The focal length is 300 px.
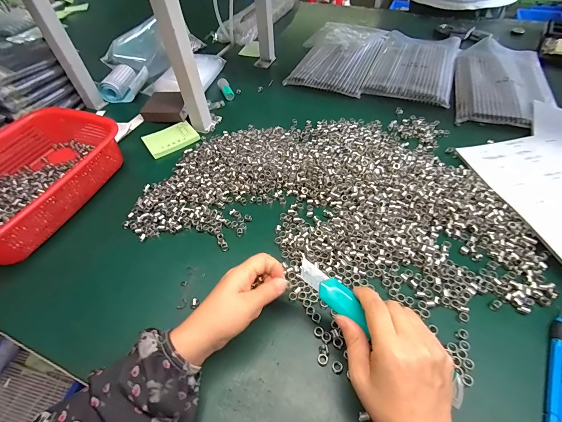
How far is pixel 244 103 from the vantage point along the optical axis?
68.5 cm

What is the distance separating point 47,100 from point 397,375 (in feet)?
2.639

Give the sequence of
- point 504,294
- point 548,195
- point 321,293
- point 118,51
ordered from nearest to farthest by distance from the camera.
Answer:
1. point 321,293
2. point 504,294
3. point 548,195
4. point 118,51

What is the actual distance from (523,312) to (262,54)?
2.565 feet

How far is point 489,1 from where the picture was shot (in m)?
0.928

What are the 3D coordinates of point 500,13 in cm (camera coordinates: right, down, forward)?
(76.7, -69.0, 103.2)

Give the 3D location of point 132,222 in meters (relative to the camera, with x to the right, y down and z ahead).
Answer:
(-0.228, 0.018, 0.454)

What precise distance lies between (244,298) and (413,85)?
62.3cm

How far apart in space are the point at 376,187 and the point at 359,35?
59.0cm

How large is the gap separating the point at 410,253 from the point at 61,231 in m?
0.520

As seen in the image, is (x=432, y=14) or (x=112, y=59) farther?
(x=432, y=14)

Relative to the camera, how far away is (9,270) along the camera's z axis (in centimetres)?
43.0

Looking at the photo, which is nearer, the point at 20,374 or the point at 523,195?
the point at 523,195

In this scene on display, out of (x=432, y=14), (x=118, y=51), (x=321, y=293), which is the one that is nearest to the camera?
(x=321, y=293)

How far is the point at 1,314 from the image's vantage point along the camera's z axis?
38.9 centimetres

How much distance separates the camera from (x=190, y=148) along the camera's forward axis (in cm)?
57.0

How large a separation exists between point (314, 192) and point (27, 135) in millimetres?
534

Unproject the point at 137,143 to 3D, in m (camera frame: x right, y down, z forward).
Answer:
(-0.292, -0.137, 0.599)

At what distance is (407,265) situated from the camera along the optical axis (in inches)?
15.17

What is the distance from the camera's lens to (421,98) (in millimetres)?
639

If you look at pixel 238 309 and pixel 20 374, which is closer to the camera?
pixel 238 309

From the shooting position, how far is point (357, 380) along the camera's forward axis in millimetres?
242

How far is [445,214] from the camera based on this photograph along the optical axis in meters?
0.428
